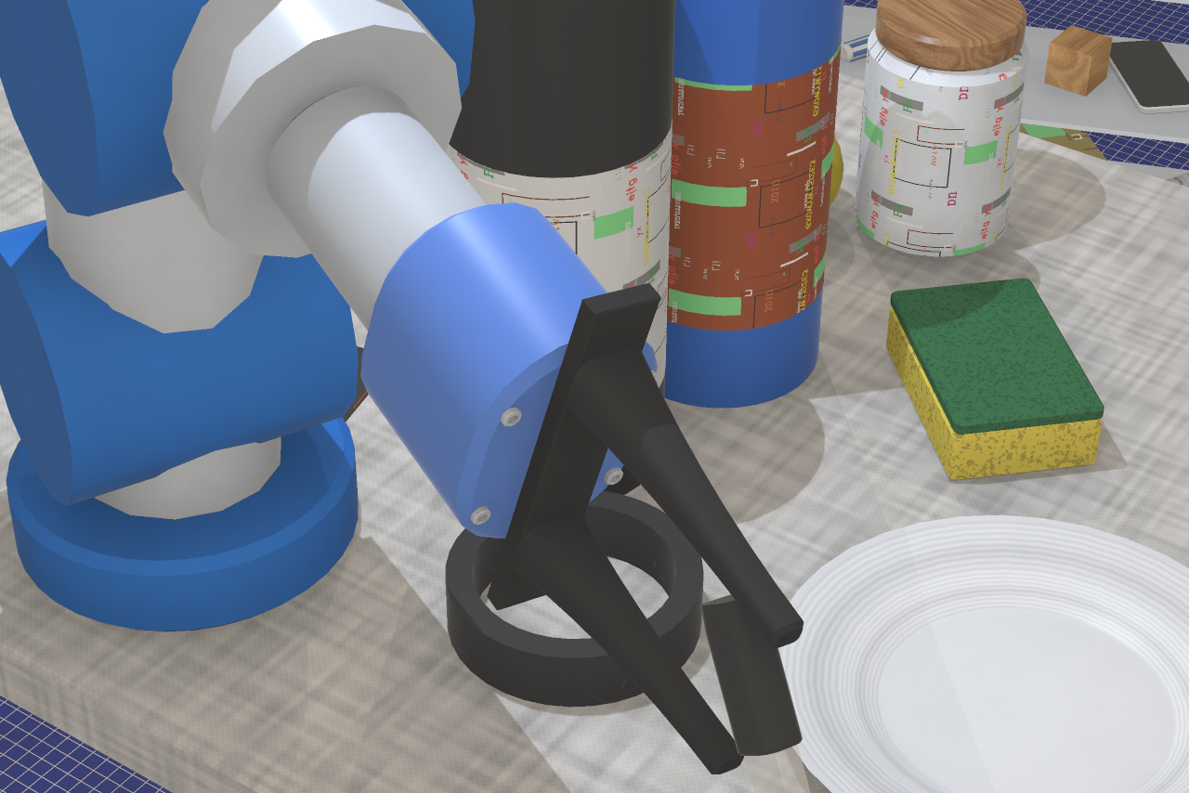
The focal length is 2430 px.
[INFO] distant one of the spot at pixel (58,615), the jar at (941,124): jar at (941,124)
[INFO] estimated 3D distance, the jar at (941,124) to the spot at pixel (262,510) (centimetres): 35.5
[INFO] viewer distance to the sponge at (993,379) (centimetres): 99.2
